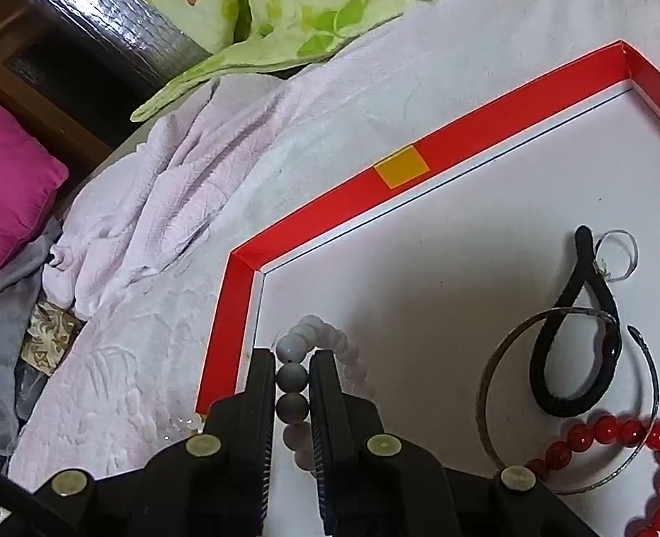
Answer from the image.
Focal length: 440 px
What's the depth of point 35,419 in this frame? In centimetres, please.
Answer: Roughly 50.2 cm
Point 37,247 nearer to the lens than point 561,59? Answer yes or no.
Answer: No
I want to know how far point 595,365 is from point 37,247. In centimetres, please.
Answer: Roughly 77.2 cm
